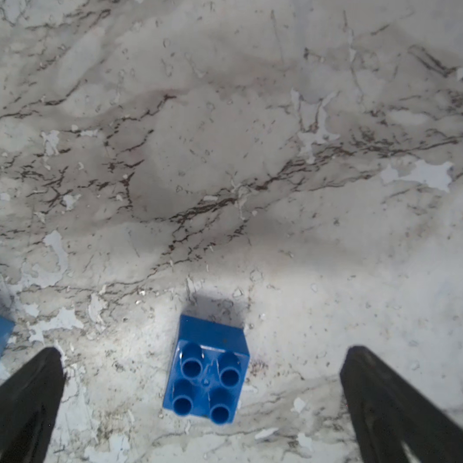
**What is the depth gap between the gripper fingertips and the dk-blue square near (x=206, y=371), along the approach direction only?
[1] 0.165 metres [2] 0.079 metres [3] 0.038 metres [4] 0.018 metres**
4

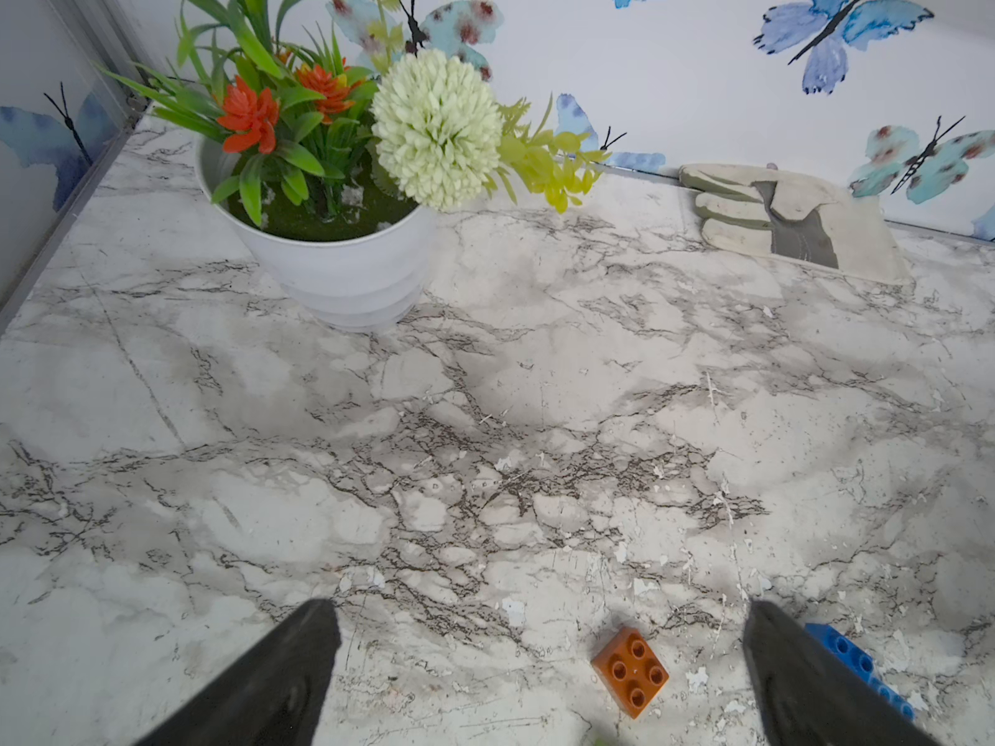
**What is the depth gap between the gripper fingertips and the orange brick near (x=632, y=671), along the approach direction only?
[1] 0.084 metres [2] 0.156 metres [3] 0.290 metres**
1

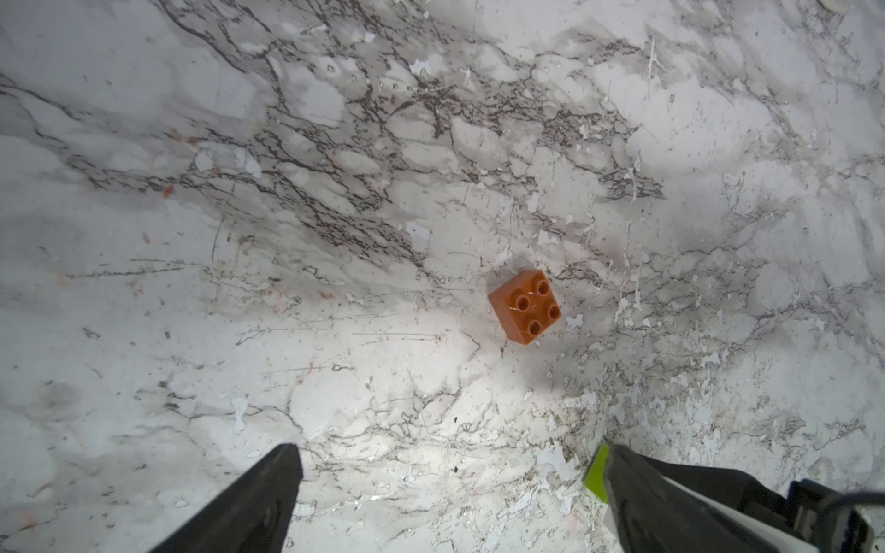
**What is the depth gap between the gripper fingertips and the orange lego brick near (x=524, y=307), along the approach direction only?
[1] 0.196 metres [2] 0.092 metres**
2

